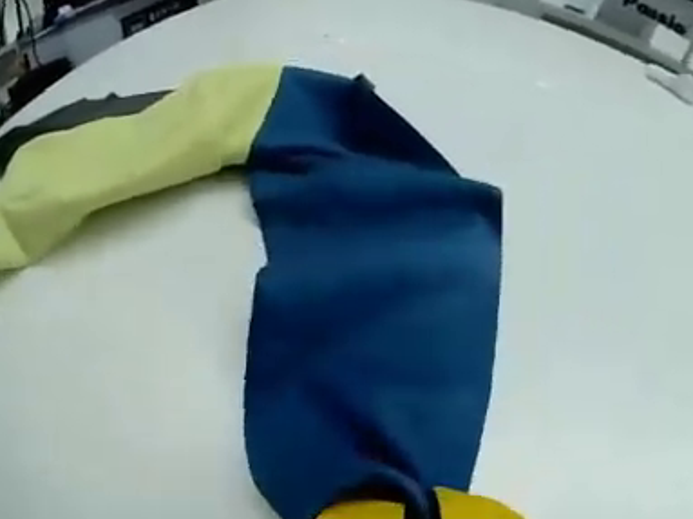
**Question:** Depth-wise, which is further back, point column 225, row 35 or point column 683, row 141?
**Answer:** Point column 225, row 35.

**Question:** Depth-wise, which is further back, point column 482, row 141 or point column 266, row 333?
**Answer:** Point column 482, row 141.

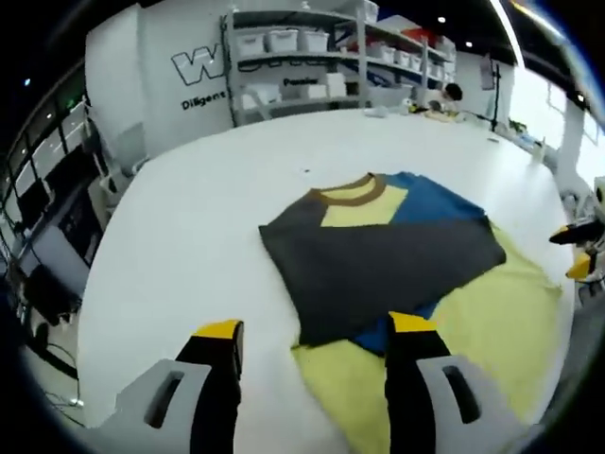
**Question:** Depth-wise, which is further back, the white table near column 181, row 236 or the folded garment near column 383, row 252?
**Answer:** The white table.

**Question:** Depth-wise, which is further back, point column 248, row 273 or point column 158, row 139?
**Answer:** Point column 158, row 139.

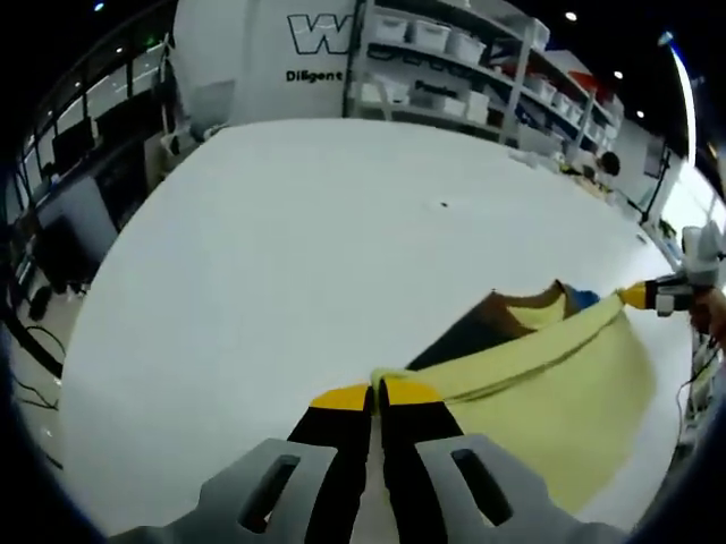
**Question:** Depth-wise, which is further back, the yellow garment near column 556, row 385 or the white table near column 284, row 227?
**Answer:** The white table.

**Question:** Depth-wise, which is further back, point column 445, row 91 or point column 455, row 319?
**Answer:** Point column 445, row 91.

